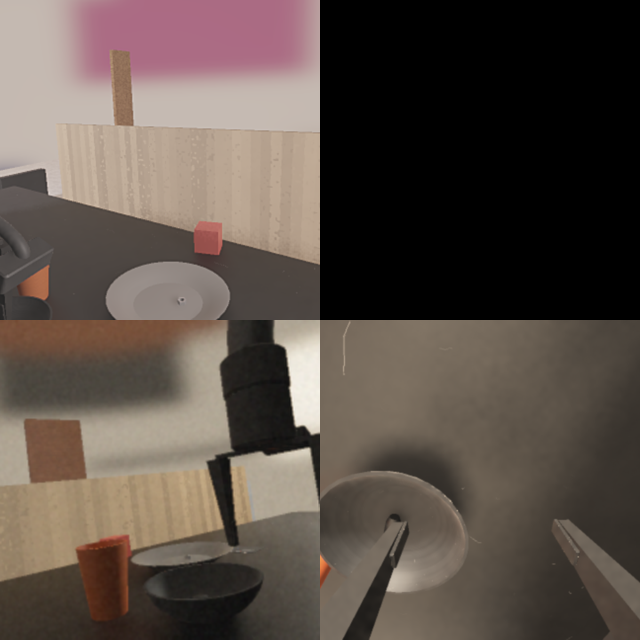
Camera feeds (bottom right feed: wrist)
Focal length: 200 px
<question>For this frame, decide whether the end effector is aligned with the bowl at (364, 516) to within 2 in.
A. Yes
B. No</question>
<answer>B.</answer>
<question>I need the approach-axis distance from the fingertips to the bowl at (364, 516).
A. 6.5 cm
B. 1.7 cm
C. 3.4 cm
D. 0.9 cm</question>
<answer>A.</answer>
